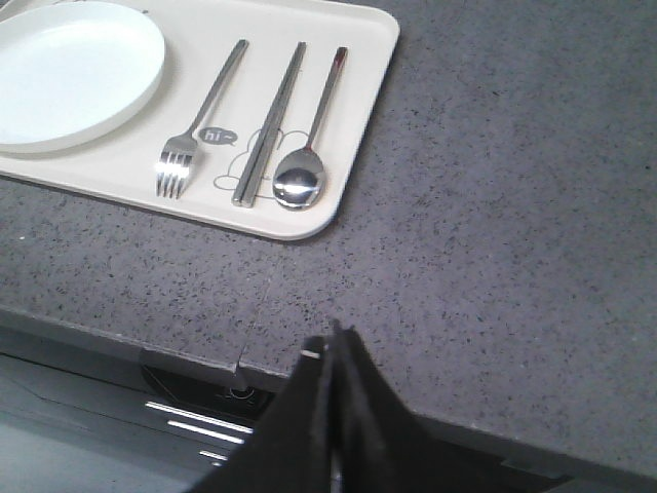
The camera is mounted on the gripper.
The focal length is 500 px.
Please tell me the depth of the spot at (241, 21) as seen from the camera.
482 millimetres.
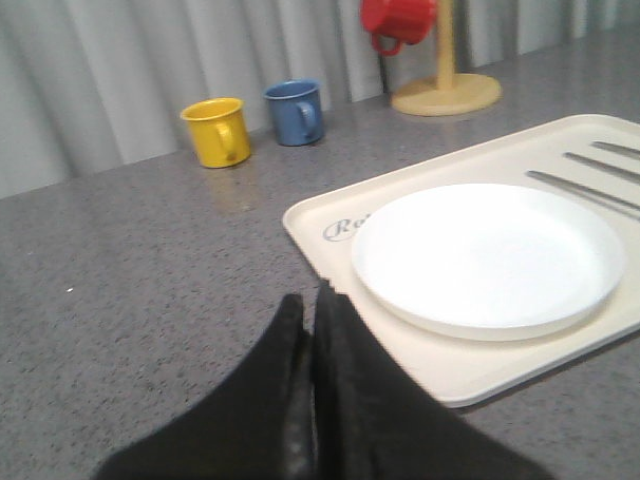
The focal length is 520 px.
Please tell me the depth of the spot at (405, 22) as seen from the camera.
632 millimetres.
